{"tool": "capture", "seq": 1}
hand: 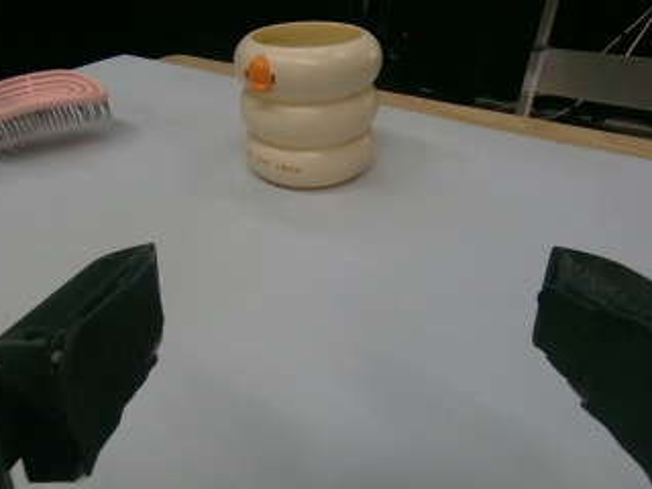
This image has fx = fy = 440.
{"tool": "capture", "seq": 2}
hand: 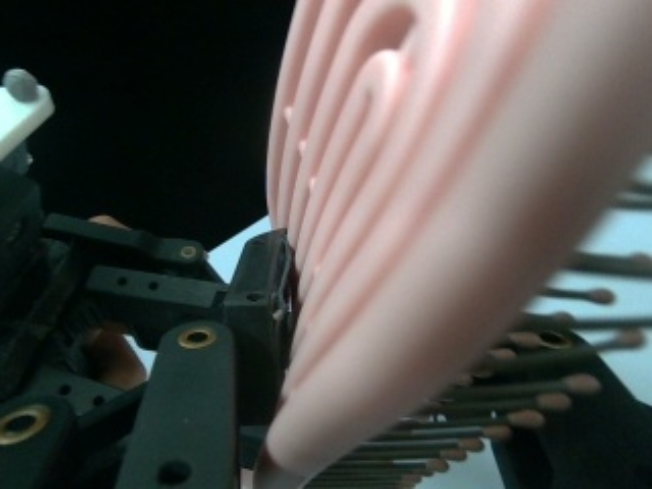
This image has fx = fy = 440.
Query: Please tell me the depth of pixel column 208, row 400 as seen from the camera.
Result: 0.058 m
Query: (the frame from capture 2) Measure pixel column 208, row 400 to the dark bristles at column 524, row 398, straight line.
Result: 0.044 m
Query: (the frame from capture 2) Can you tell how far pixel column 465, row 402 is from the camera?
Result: 0.065 m
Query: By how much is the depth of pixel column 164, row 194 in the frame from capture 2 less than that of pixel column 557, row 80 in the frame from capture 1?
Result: 0.520 m
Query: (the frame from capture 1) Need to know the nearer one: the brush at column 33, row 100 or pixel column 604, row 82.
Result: the brush at column 33, row 100
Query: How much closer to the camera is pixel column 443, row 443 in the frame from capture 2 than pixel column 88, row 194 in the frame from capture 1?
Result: 0.252 m
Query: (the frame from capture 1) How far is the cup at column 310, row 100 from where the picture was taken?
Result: 0.285 m
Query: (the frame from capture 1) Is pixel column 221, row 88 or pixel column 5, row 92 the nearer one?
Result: pixel column 5, row 92
